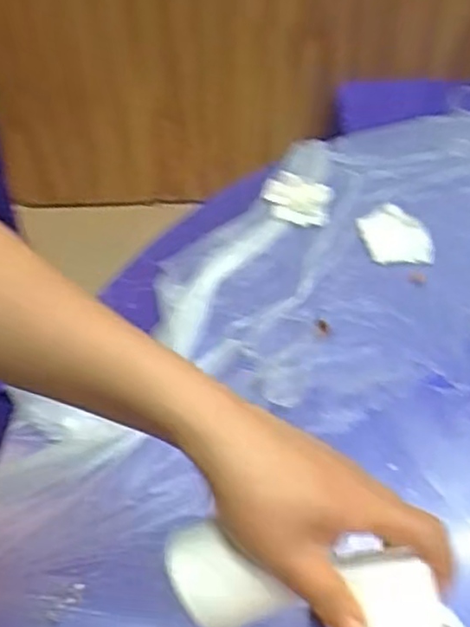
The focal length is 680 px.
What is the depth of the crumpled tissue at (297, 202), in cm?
87.2
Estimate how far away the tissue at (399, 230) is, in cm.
82.1
